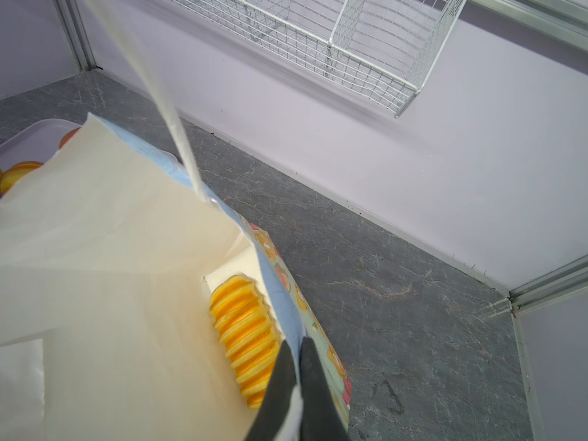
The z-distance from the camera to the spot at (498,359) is 44.4 cm.
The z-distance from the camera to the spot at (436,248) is 56.9 cm.
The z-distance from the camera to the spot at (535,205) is 43.9 cm.
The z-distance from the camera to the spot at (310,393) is 6.7 cm.
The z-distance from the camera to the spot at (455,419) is 37.1 cm.
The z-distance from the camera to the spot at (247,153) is 57.9 cm.
